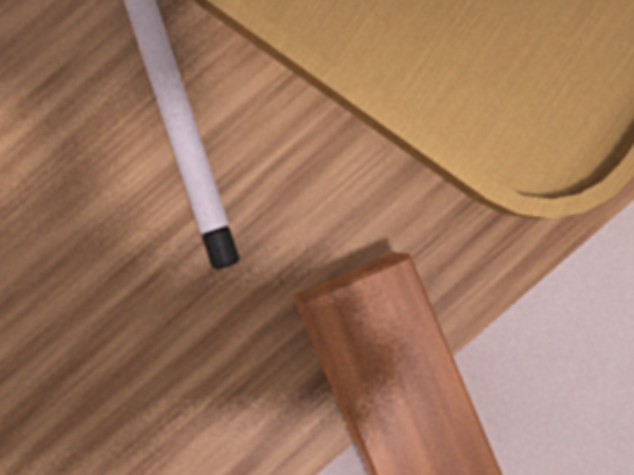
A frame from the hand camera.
Question: How far away from the viewer does the pen at pixel (169, 90) sit? Roughly is fine. Tell me briefly.
Answer: 193 mm.

Question: From the camera, how far is the tray at pixel (513, 0)? Roughly is fine. Answer in a sentence.
Answer: That's 211 mm.

Question: From where this photo was taken, how far away is the block at pixel (398, 387)? Roughly is fine. Answer in a sentence.
Answer: The block at pixel (398, 387) sits about 192 mm away.

Question: How far does the surface at (435, 20) lie from the point of view of this shot? Roughly is fine. Tell me briefly.
Answer: Maybe 208 mm.

Question: Say the depth of the surface at (55, 333). Roughly is fine. Tell me briefly.
Answer: 197 mm.

